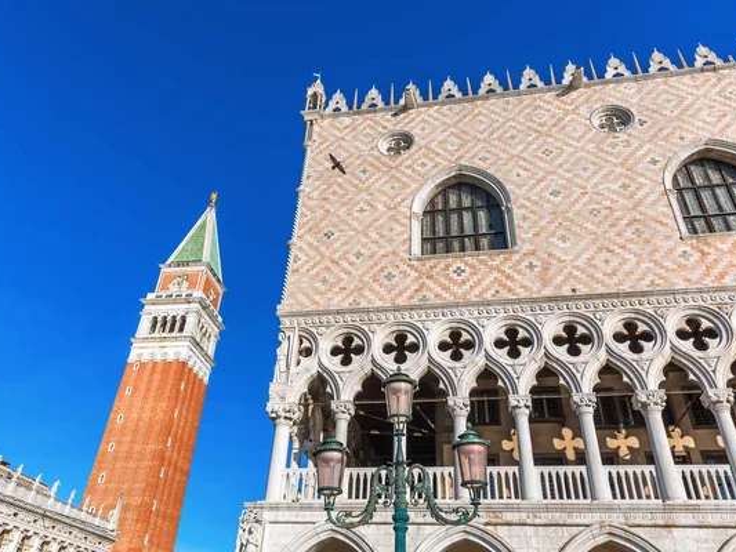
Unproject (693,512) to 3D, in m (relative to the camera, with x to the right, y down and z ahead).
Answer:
(4.91, 3.57, 8.19)

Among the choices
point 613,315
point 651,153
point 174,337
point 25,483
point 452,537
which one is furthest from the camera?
point 174,337

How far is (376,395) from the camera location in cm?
1395

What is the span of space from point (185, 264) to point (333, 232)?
130 ft

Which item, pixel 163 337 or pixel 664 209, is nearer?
pixel 664 209

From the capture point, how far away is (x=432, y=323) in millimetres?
10963

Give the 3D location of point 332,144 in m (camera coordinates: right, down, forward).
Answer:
(-0.98, -3.59, 14.86)

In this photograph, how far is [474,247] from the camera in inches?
485

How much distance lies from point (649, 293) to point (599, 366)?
1816 millimetres

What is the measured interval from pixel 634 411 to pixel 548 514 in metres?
4.15

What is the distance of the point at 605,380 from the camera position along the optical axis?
11895mm

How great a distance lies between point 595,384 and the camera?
10778mm

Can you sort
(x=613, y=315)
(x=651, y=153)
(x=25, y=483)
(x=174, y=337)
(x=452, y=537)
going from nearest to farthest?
(x=452, y=537) < (x=613, y=315) < (x=651, y=153) < (x=25, y=483) < (x=174, y=337)

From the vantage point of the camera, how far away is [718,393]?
917cm

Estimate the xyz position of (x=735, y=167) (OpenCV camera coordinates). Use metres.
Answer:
(8.31, -2.45, 12.27)

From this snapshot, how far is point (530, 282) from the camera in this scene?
1104 centimetres

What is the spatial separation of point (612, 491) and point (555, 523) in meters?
1.69

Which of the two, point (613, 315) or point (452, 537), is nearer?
point (452, 537)

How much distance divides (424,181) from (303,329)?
187 inches

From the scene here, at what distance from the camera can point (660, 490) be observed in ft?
28.1

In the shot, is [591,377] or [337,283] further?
[337,283]

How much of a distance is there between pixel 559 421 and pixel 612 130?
704 centimetres

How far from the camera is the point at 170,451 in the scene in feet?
130
